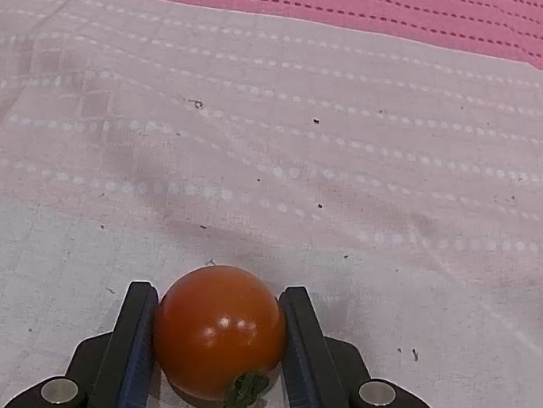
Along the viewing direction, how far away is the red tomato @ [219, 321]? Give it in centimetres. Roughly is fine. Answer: 10
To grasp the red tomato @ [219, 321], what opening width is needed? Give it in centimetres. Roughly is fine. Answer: 3
